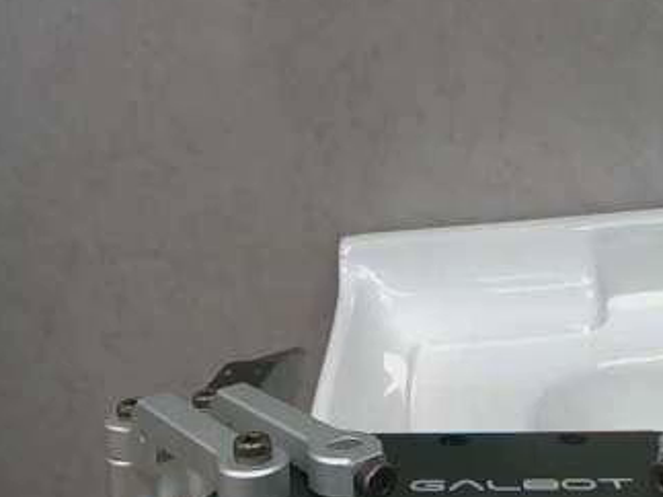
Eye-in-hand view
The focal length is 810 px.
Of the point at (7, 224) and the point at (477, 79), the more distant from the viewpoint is the point at (7, 224).
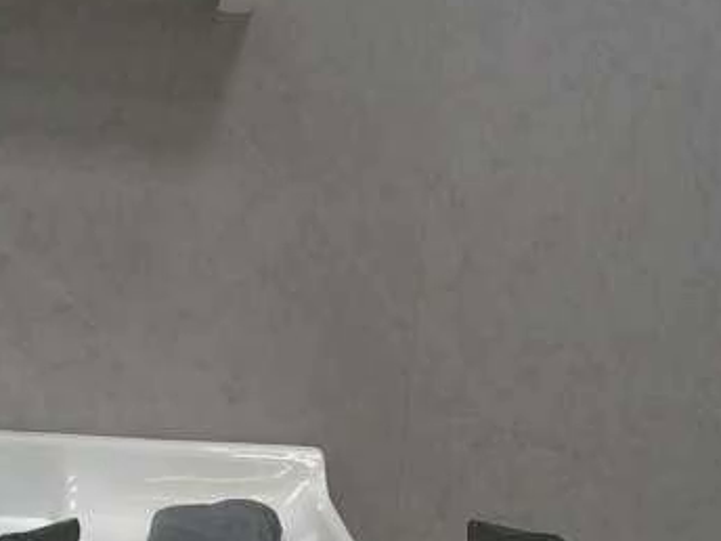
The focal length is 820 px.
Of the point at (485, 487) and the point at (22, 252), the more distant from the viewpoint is the point at (485, 487).
